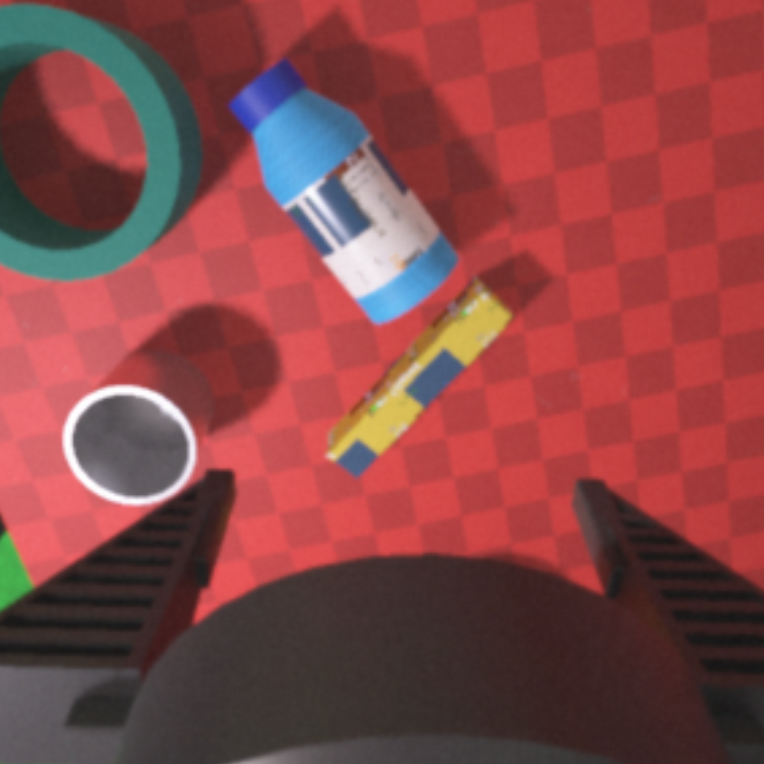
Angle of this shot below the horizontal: 69 deg
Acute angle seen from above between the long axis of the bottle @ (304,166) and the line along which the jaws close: 51 deg
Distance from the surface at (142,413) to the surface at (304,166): 155 mm
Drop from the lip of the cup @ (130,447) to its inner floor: 47 mm
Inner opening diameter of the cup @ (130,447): 52 mm
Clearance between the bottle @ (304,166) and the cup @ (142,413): 86 mm
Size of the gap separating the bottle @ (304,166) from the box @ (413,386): 18 mm
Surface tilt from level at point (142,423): 0 deg
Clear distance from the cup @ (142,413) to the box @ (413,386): 58 mm
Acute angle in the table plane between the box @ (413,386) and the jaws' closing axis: 50 deg
